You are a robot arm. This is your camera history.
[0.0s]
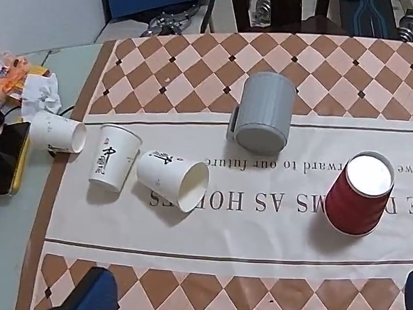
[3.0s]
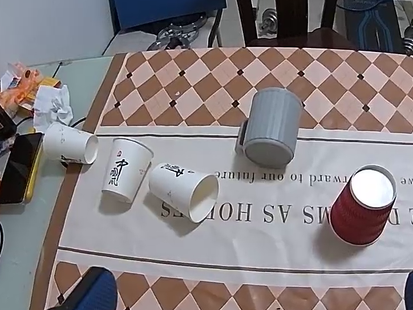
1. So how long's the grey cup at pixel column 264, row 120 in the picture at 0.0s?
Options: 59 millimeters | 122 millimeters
122 millimeters
